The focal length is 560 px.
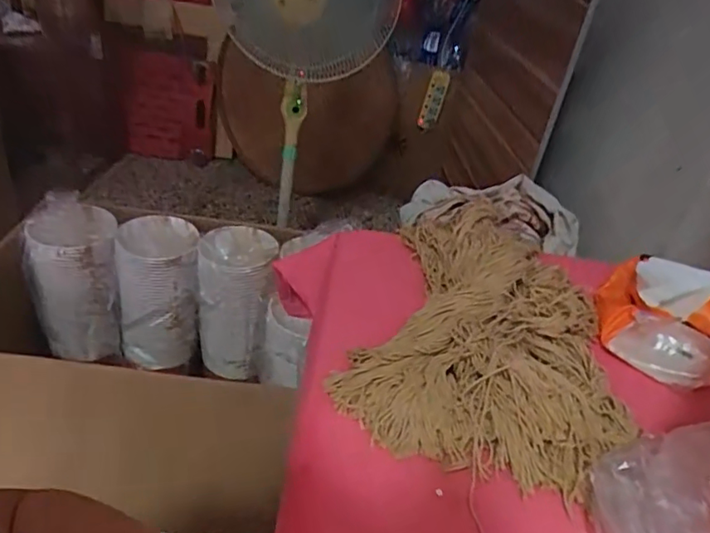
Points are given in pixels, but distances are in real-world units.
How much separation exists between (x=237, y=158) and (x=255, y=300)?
4.297ft

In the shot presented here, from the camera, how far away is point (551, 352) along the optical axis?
49.5 centimetres

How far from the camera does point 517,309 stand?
1.743 ft

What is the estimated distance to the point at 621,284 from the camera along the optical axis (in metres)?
0.637

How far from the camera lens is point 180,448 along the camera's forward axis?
0.888m

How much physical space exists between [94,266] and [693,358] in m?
1.037

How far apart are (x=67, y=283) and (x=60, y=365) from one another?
345 mm

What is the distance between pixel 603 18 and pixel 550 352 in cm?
106.9

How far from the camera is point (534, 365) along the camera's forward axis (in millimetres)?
447

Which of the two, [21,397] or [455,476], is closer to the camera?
[455,476]

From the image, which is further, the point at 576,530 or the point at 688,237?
the point at 688,237

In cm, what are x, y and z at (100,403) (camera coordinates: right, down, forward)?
(-39.7, 21.4, 87.7)

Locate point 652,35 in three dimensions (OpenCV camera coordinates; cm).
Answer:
(67.2, -52.2, 126.9)

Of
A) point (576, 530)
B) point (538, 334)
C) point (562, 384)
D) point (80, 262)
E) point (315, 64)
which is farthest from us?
point (315, 64)

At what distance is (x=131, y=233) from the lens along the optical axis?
118.1 cm

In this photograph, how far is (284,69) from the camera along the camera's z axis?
142.4 cm

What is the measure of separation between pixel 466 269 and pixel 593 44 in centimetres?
100.4

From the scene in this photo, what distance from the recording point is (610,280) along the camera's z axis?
637mm

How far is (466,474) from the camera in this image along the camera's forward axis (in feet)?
1.349

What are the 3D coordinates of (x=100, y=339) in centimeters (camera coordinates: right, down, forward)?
(-55.3, 15.8, 122.2)

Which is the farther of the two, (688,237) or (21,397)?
(688,237)

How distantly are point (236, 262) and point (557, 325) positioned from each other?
0.739 m

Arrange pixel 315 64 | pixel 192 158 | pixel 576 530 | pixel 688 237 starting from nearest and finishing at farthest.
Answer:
pixel 576 530 → pixel 688 237 → pixel 315 64 → pixel 192 158
